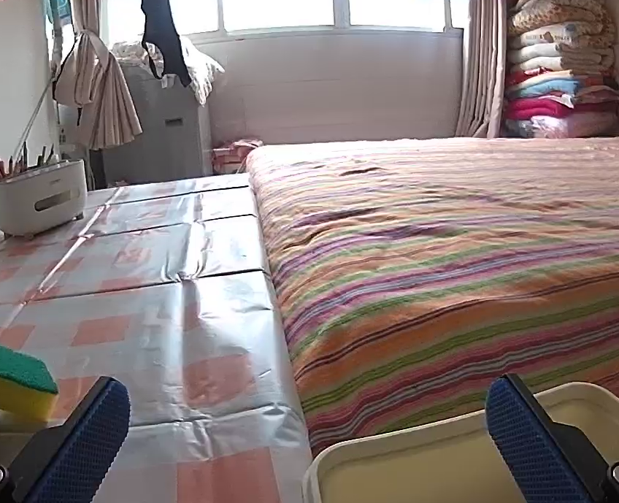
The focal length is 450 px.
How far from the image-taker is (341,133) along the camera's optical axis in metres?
2.836

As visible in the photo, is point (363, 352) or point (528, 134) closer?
point (363, 352)

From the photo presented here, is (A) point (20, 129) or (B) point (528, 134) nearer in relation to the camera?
(A) point (20, 129)

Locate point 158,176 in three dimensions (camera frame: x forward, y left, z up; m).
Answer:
(2.211, 0.777, 0.390)

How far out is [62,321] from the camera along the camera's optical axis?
1.372 feet

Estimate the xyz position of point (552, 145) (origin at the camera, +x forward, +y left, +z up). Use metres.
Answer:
(1.538, -0.946, 0.416)

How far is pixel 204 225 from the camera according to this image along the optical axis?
0.719m

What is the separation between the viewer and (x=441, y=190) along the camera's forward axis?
0.806 meters

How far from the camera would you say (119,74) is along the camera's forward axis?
5.604ft

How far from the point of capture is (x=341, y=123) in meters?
2.816

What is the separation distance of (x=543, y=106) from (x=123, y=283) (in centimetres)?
254.6

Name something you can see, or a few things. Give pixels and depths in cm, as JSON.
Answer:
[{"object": "striped bed", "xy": [558, 248], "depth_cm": 50.0}]

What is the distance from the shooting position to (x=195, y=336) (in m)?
0.382

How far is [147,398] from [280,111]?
8.626ft

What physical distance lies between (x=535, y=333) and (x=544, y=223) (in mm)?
262

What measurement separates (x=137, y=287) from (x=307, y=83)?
2476mm

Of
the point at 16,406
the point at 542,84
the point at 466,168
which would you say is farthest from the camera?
the point at 542,84

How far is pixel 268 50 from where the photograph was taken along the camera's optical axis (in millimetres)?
2604
